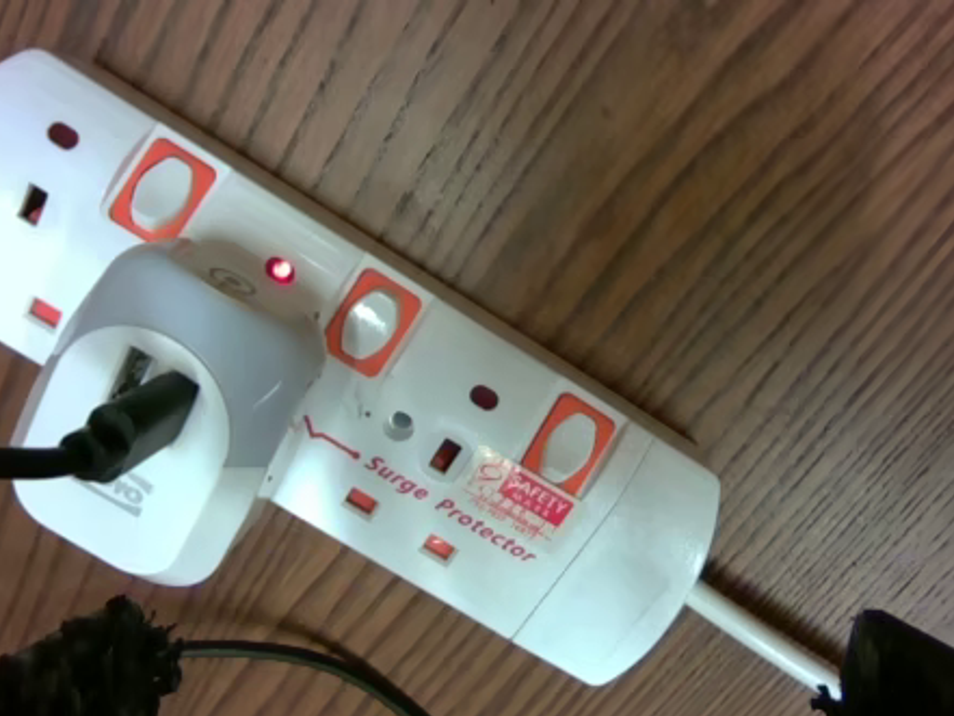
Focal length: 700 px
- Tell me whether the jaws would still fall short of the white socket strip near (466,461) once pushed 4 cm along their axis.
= yes
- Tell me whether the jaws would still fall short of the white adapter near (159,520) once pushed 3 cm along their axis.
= yes
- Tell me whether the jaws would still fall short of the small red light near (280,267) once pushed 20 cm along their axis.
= no
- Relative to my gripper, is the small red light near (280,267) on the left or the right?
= left
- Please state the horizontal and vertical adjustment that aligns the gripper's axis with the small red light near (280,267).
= left by 5.2 cm and up by 3.0 cm
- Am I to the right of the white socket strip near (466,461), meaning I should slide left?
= yes
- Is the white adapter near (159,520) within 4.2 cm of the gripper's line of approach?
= no
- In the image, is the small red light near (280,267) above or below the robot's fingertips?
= above
